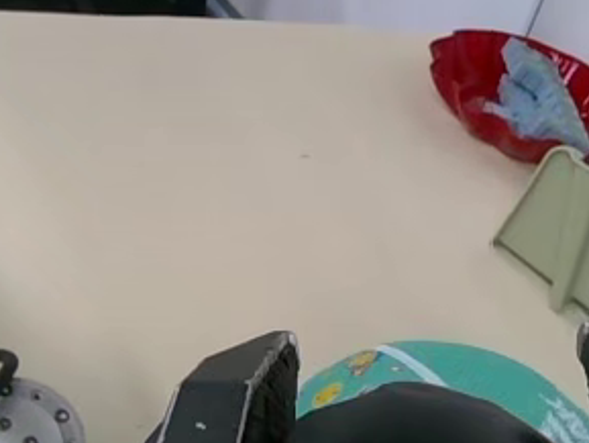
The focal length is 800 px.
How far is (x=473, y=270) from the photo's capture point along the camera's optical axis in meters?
0.624

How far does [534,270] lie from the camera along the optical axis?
613 millimetres

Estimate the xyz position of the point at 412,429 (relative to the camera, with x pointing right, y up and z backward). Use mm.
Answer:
(12, -21, -80)

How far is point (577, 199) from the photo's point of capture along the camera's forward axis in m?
0.569

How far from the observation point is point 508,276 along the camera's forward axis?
62.5 cm

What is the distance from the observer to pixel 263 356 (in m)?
0.085

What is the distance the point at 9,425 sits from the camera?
311mm

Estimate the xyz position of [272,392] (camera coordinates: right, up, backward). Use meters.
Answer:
(-0.002, -0.018, -0.083)

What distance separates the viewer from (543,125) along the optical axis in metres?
0.757

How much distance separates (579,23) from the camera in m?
0.987

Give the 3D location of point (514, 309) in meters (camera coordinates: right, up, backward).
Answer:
(0.168, -0.067, -0.593)

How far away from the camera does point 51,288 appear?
0.516 m
